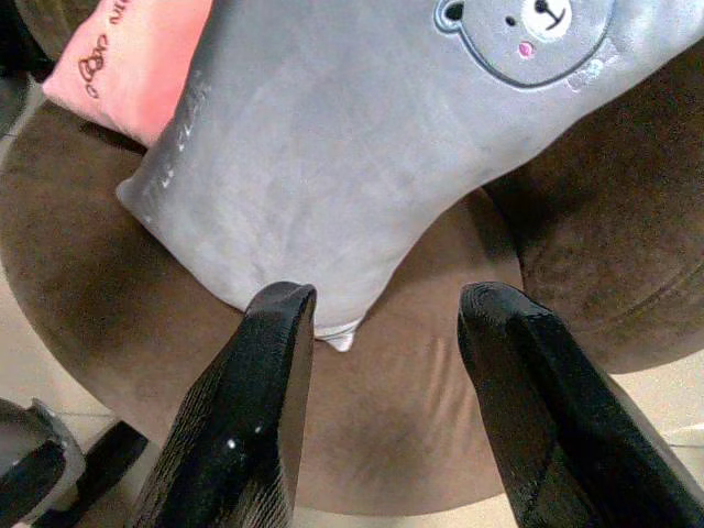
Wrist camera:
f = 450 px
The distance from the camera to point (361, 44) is 23.8 cm.
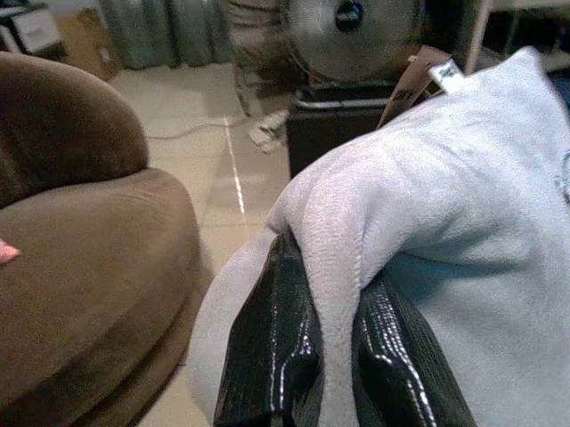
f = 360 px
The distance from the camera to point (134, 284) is 66.2 cm.
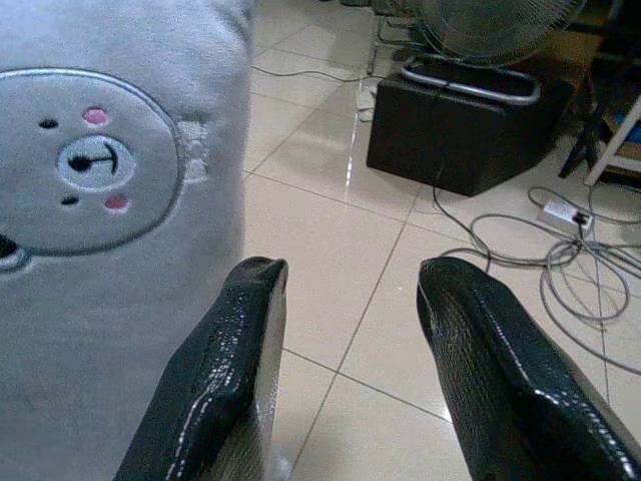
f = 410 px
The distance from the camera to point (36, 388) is 19.6 cm.
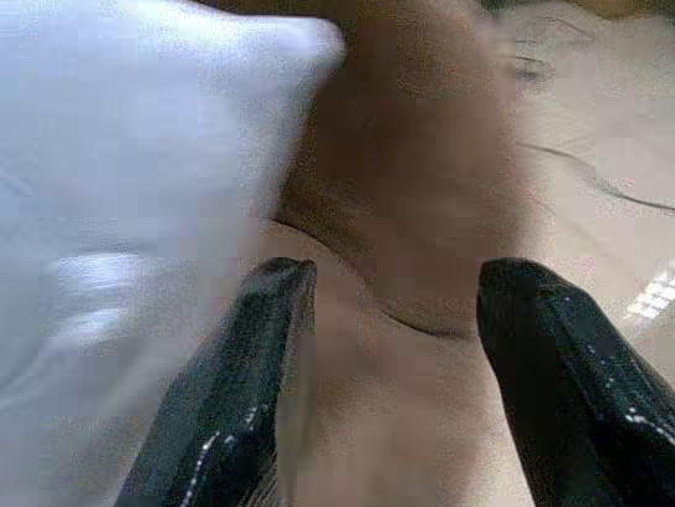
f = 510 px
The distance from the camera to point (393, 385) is 51.2 cm.
